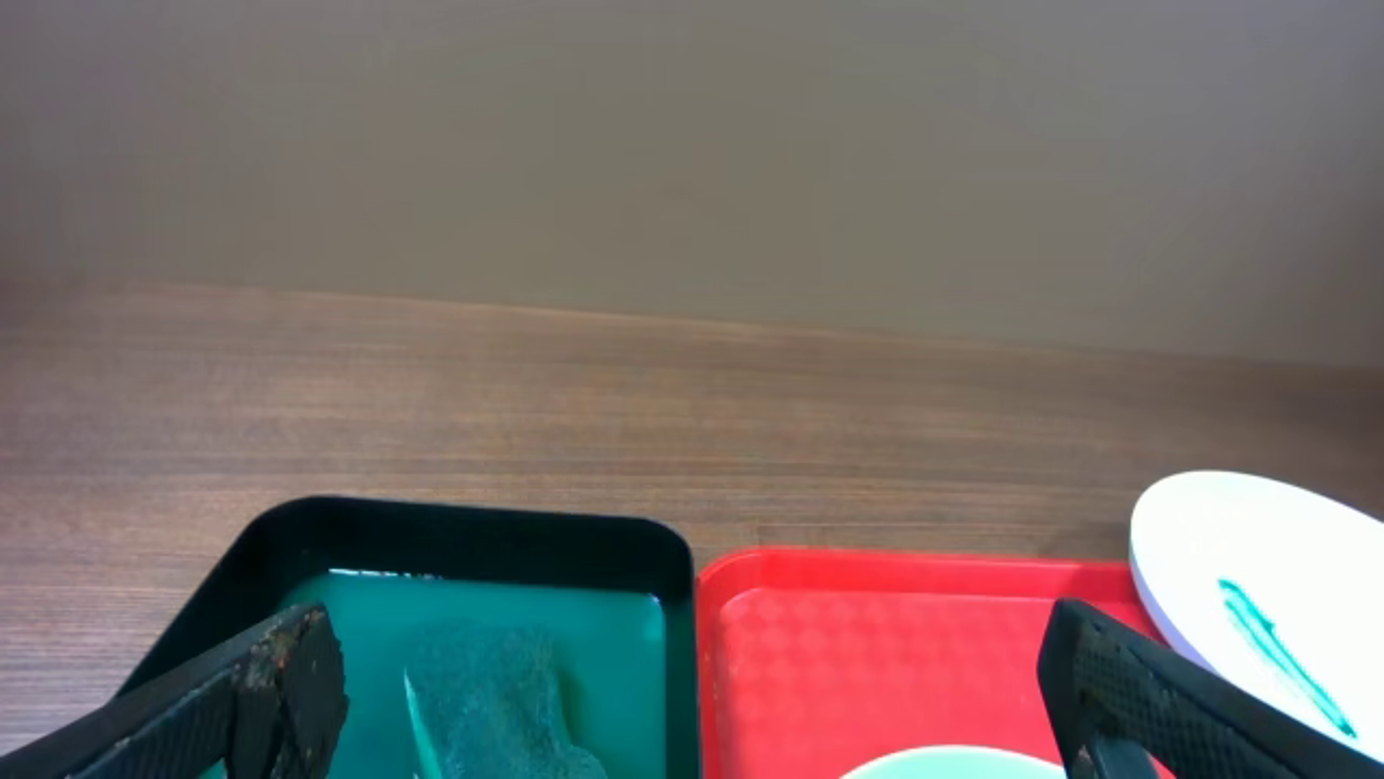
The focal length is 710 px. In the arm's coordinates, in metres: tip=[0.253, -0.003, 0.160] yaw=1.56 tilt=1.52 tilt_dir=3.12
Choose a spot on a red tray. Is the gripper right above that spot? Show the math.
Red tray: at (909, 648)
Where the gripper would land: below the image
Offset right in the image: about 0.119 m
Offset up in the image: about 0.156 m
Image right, in the arm's axes = (cos(yaw), sin(yaw)) = (cos(1.56), sin(1.56)) = (0.011, 1.000)
Image up, in the arm's axes = (-sin(yaw), cos(yaw)) = (-1.000, 0.011)
Move = offset right * image right + offset up * image up = 0.119 * (0.011, 1.000) + 0.156 * (-1.000, 0.011) = (-0.155, 0.121) m
New position = tip + move = (0.253, -0.003) + (-0.155, 0.121) = (0.098, 0.118) m
Distance to move = sqrt((-0.155)^2 + 0.121^2) = 0.197 m
Lined up (within 0.02 m)? 0.197 >= 0.02, so no
